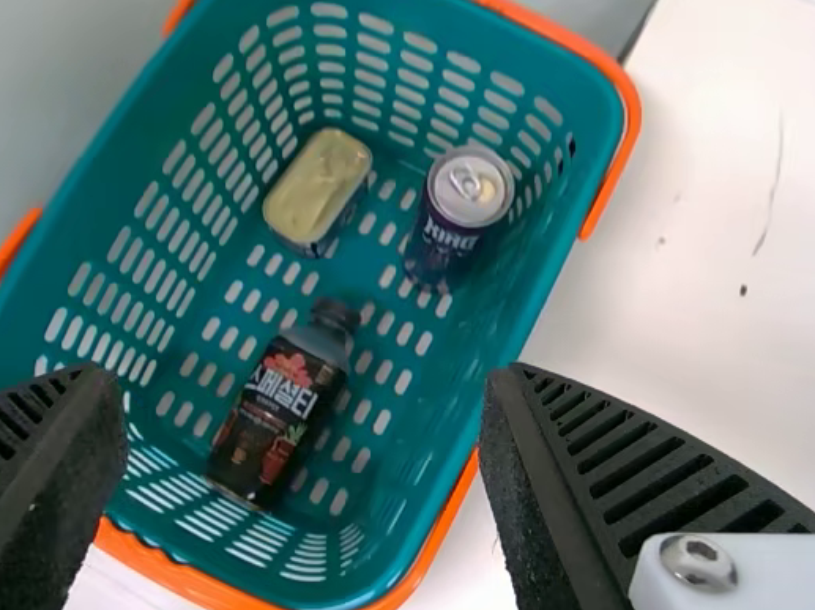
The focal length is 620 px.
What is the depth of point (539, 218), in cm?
39.4
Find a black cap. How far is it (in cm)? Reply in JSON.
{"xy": [333, 311], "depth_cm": 46.8}
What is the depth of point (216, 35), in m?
0.383
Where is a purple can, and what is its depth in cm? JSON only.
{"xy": [468, 183], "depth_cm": 38.5}
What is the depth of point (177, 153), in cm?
40.5
